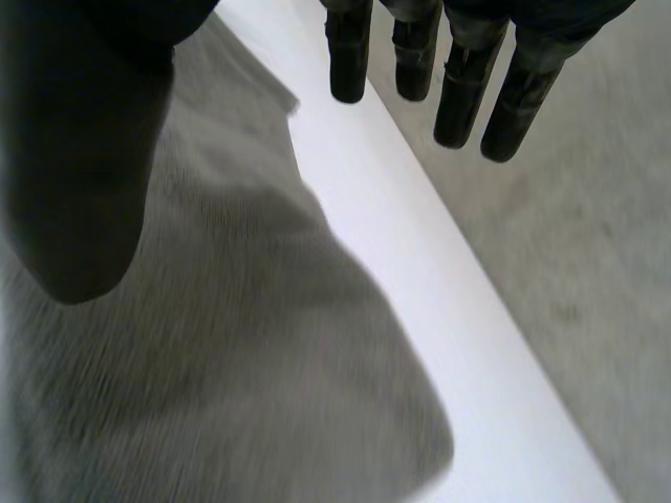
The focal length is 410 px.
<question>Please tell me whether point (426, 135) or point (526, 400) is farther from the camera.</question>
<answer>Point (426, 135)</answer>
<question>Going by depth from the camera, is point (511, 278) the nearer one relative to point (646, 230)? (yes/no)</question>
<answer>No</answer>
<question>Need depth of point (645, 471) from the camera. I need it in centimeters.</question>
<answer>Roughly 51.3 cm</answer>
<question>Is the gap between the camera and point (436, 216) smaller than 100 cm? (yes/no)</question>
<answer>Yes</answer>
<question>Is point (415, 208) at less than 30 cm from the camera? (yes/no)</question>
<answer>No</answer>
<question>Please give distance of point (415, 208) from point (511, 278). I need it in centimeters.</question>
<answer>Roughly 18.4 cm</answer>
